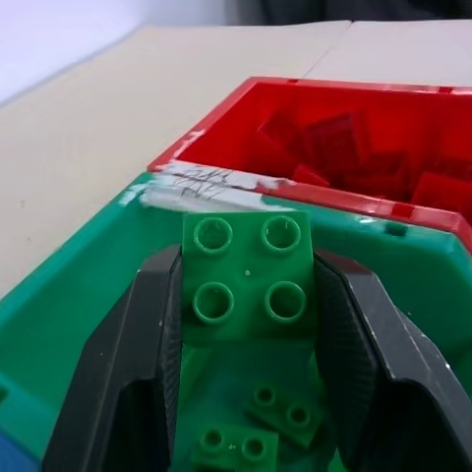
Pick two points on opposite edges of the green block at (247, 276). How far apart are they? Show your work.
Real span ≈ 3.0 cm
Endpoints: (246, 213), (249, 338)
Apparent span = √((249 − 246)² + (338 − 213)²) = 125 px
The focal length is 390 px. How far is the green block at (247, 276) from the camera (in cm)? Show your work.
Depth = focal length × real span / apparent span = 390 × 3.0 / 125 = 9.4 cm
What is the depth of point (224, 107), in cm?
24.3
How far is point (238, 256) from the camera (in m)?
0.09
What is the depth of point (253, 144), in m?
0.26
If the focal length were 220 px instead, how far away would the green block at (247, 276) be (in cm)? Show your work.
Depth = focal length × real span / apparent span = 220 × 3.0 / 125 = 5.3 cm
